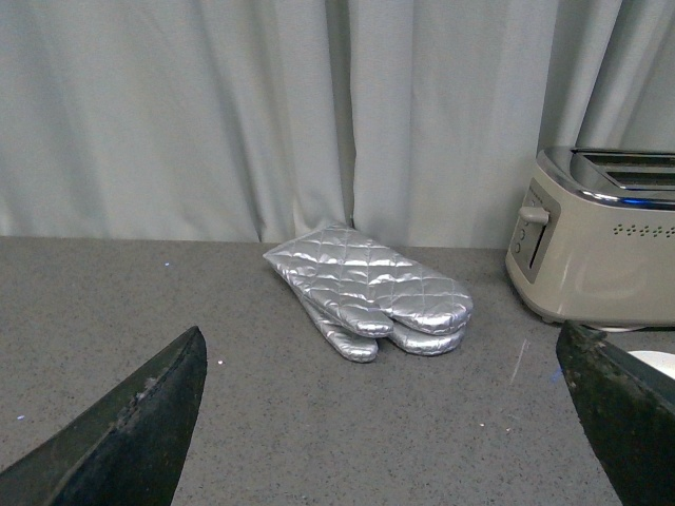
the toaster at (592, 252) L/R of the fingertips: right
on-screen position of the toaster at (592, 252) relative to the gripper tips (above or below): above
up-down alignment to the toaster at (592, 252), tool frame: 16 cm down
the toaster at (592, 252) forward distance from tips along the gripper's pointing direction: 32 cm
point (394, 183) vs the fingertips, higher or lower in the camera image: higher
